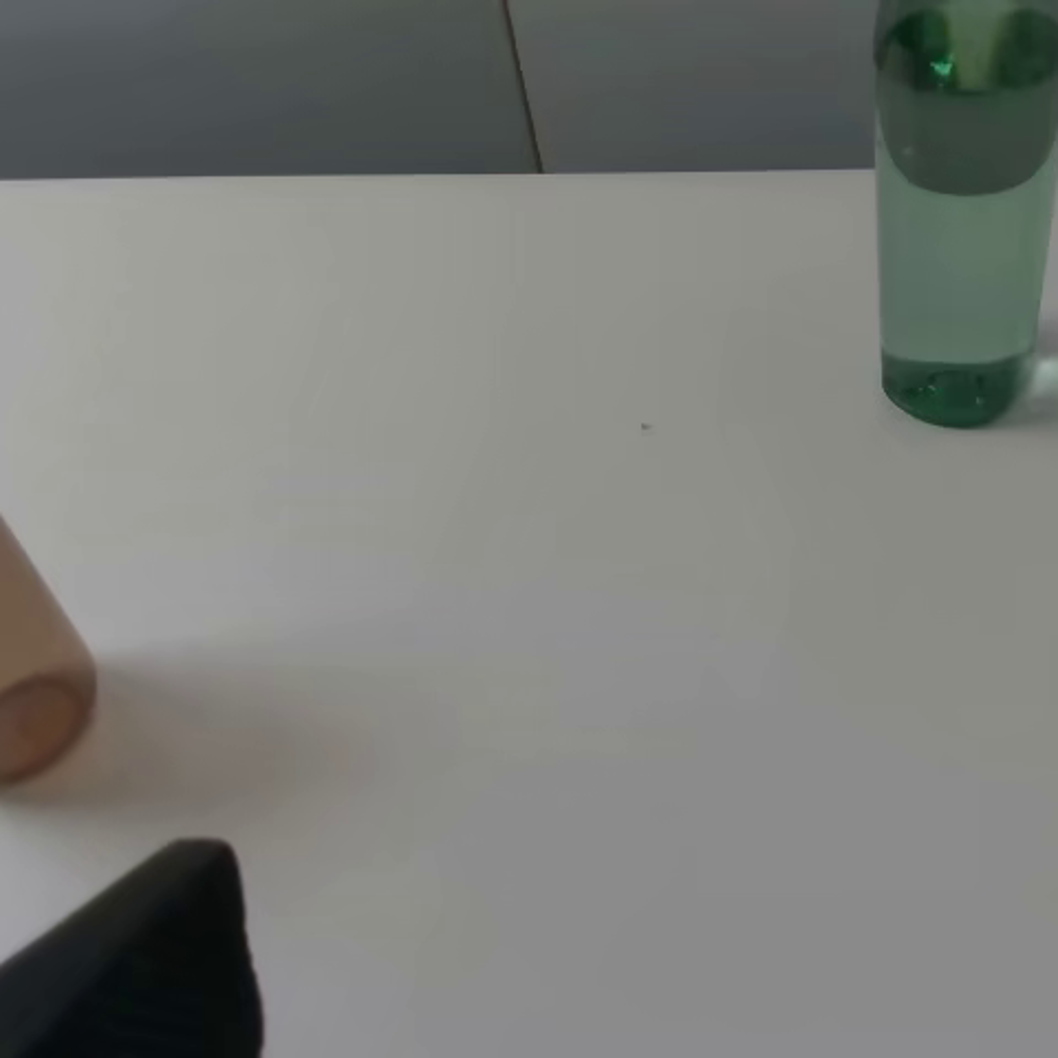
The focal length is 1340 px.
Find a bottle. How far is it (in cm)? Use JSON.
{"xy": [966, 221], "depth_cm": 43.9}
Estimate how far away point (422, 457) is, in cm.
49.7
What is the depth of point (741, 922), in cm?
36.1
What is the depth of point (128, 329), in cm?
57.2
